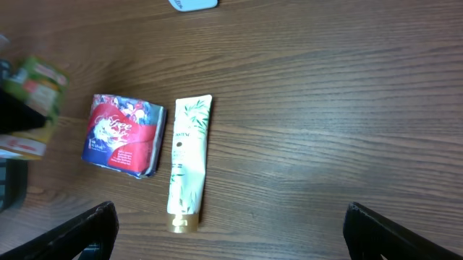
- How long is the tube (centimetres)?
- It measures roughly 20.8 centimeters.
- Let me know whether the tube exceeds 10 centimeters in width. (Y/N)
- N
- depth from camera for the tube
Measure in centimetres.
- About 38.3 centimeters from the camera.
